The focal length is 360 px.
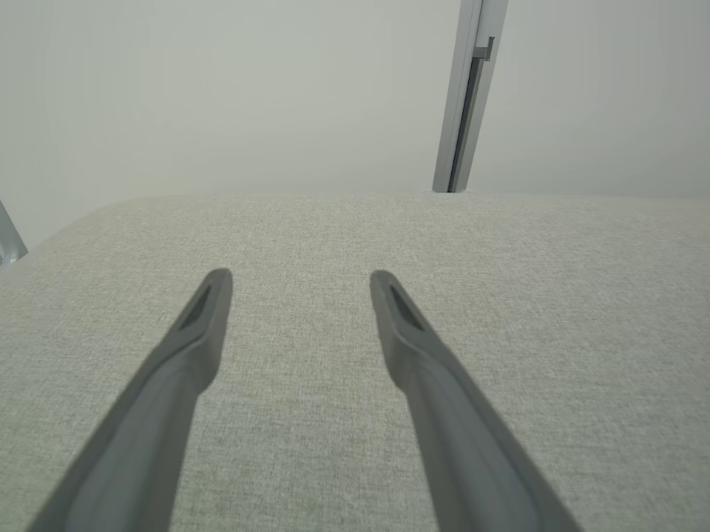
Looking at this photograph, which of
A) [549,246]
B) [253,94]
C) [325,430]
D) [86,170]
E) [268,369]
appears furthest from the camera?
[86,170]

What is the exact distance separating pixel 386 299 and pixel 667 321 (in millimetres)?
241

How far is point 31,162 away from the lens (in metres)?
0.687

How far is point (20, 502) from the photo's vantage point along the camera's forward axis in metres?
0.143

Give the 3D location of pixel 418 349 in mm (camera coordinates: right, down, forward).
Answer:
(13, 18, 80)

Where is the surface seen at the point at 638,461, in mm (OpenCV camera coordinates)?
(128, 89, 174)

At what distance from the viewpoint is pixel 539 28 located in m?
0.565

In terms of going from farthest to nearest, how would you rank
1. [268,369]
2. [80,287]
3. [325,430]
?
[80,287]
[268,369]
[325,430]

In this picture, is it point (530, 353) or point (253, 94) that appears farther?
point (253, 94)

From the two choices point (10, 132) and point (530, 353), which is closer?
point (530, 353)

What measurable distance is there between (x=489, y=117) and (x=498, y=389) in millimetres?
573

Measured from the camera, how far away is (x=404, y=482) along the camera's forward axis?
0.163 meters

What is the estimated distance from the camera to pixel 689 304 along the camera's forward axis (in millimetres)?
257

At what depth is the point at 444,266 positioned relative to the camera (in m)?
0.288

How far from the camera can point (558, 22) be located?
1.836ft

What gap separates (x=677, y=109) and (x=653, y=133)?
0.155 ft

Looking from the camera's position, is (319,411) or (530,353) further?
(530,353)

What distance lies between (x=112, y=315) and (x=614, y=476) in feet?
0.990

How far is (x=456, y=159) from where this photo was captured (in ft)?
2.312

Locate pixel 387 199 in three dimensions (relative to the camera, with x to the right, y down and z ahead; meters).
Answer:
(0.036, -0.076, 0.411)

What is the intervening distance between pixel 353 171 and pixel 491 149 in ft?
0.829

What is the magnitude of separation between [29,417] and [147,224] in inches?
9.12

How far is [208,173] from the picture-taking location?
701 millimetres
